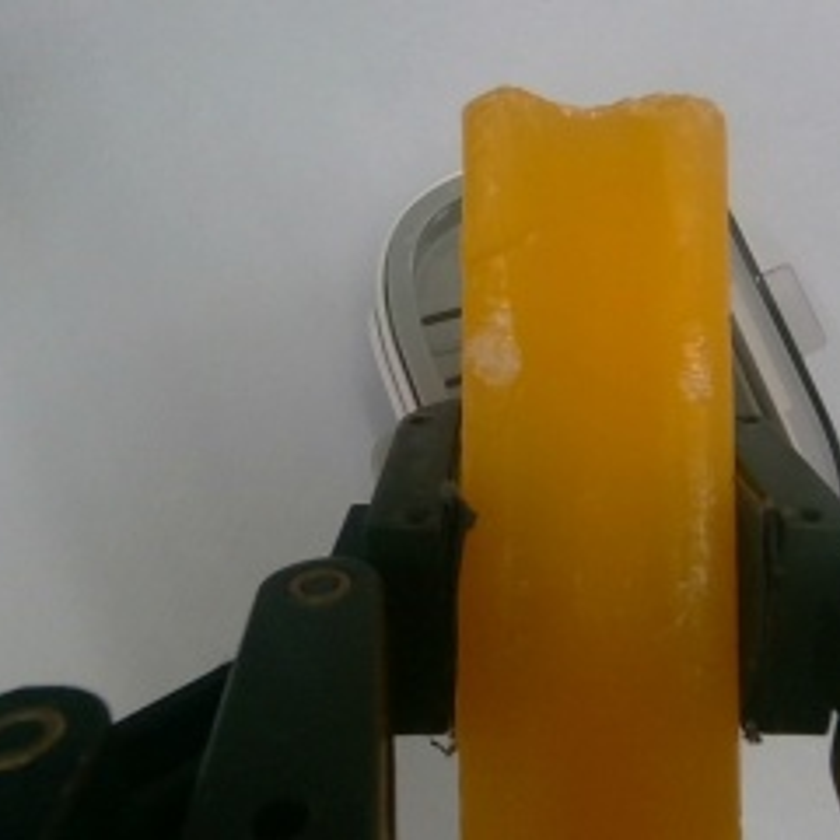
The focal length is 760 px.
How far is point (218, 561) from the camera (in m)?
0.21
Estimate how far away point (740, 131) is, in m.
0.24
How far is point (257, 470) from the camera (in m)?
0.22
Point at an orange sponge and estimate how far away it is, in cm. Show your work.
Location: (596, 456)
Edge pixels: (460, 463), (733, 463)
Apparent size = 733 - 460 = 273 px
True size: about 3.1 cm
Depth = focal length * true size / apparent size = 760 * 3.1 / 273 = 8.6 cm
